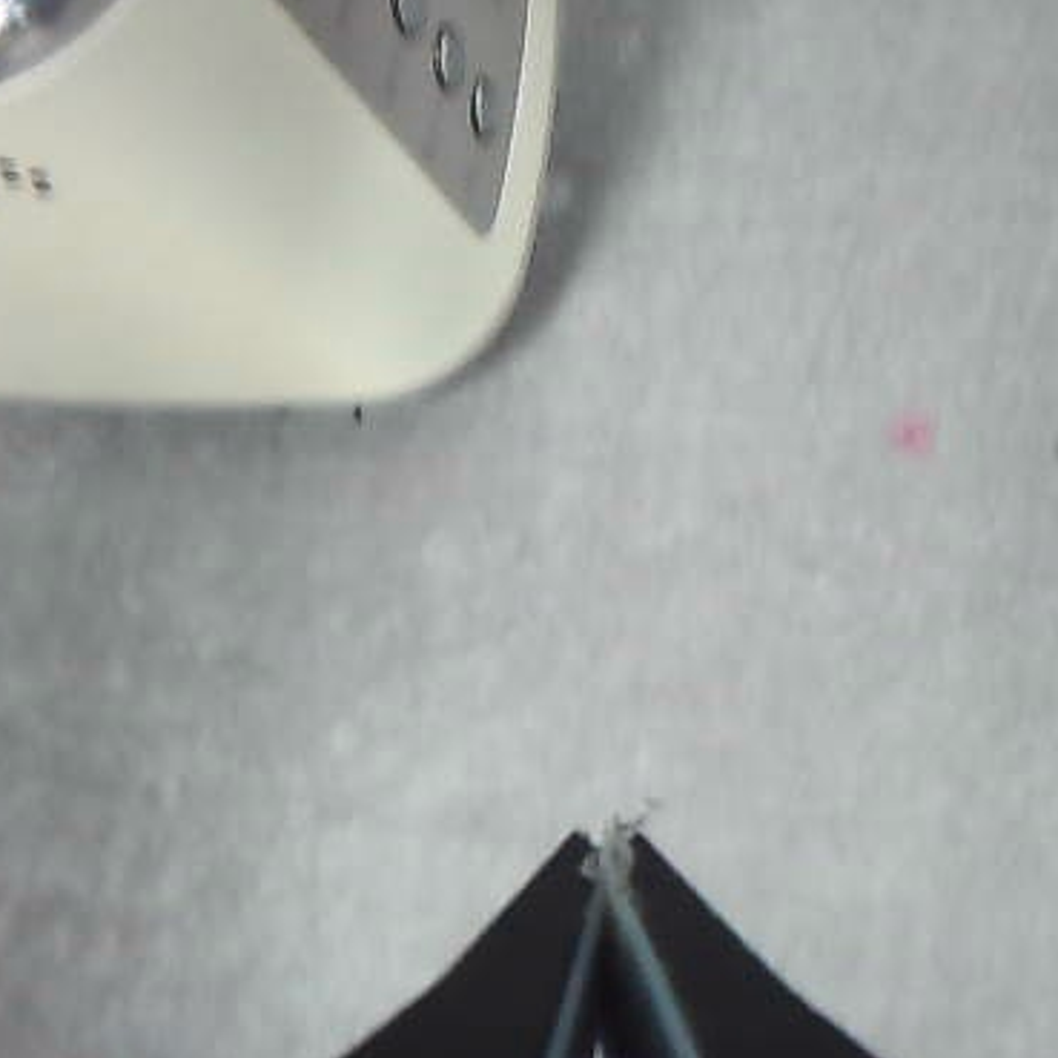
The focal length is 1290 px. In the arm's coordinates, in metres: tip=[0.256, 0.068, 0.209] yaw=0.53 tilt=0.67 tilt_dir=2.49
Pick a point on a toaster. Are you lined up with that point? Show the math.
Toaster: at (15, 161)
Spot straight below the gripper: (852, 897)
Error right in the picture ~ -0.124 m
Error up in the picture ~ 0.123 m
Picture right, in the arm's axes = (cos(yaw), sin(yaw)) = (cos(0.53), sin(0.53)) = (0.863, 0.506)
Picture up, in the arm's axes = (-sin(yaw), cos(yaw)) = (-0.506, 0.863)
Move = error right * picture right + error up * picture up = -0.124 * (0.863, 0.506) + 0.123 * (-0.506, 0.863) = (-0.169, 0.043) m
New position = tip + move = (0.256, 0.068) + (-0.169, 0.043) = (0.087, 0.111) m
Length of the move = sqrt((-0.169)**2 + 0.043**2) = 0.174 m
Lined up (within 0.02 m)? 0.174 >= 0.02, so no
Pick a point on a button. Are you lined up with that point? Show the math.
Button: at (448, 53)
Spot straight below the gripper: (852, 897)
Error right in the picture ~ -0.072 m
Error up in the picture ~ 0.181 m
Picture right, in the arm's axes = (cos(yaw), sin(yaw)) = (cos(0.53), sin(0.53)) = (0.863, 0.506)
Picture up, in the arm's axes = (-sin(yaw), cos(yaw)) = (-0.506, 0.863)
Move = error right * picture right + error up * picture up = -0.072 * (0.863, 0.506) + 0.181 * (-0.506, 0.863) = (-0.154, 0.120) m
New position = tip + move = (0.256, 0.068) + (-0.154, 0.120) = (0.102, 0.188) m
Length of the move = sqrt((-0.154)**2 + 0.120**2) = 0.195 m
Lined up (within 0.02 m)? 0.195 >= 0.02, so no
